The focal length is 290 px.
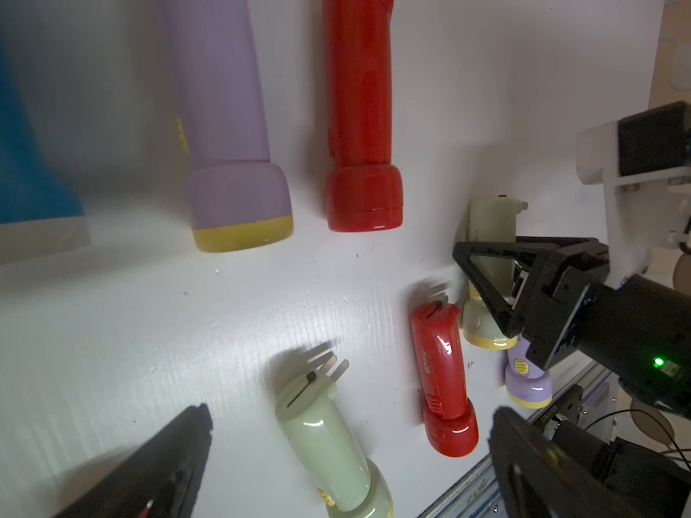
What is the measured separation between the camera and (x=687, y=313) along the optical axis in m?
0.164

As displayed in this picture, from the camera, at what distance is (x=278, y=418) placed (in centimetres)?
17.4

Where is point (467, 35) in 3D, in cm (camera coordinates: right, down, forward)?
(9.4, -16.0, 21.9)

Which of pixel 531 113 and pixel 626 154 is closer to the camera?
pixel 626 154

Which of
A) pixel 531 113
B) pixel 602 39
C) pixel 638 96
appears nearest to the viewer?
pixel 531 113

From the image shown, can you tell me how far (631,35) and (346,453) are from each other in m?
0.551

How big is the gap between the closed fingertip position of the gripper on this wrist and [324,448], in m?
0.101

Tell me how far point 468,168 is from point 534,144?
102 millimetres

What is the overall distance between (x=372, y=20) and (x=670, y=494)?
1.661 feet

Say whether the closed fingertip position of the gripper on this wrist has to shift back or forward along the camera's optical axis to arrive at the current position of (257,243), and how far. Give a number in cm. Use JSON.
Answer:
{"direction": "forward", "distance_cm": 3.1}

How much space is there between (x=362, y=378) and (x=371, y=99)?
18.2 centimetres

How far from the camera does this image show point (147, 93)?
13.1 centimetres

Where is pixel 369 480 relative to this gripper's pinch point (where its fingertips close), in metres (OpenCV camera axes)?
(0.015, 0.094, 0.106)

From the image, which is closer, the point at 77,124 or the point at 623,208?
the point at 77,124

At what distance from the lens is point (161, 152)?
5.41 inches

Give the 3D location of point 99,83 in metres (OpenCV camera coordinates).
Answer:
(-0.103, -0.069, 0.122)

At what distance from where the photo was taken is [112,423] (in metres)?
0.147

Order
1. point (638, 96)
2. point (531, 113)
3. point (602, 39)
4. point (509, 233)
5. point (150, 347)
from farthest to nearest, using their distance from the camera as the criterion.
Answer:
point (638, 96), point (602, 39), point (531, 113), point (509, 233), point (150, 347)

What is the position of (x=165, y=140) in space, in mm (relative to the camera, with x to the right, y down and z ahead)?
(-84, -52, 137)

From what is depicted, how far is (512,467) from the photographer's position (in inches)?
3.20

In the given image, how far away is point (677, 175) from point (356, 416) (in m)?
0.243

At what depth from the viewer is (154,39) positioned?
0.424ft

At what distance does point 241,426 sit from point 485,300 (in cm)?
19.7

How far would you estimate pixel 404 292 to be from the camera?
0.232 metres

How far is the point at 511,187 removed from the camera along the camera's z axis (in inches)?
11.08

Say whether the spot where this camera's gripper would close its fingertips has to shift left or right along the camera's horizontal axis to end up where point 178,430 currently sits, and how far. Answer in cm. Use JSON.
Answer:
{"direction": "left", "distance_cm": 4.8}

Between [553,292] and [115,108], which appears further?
[553,292]
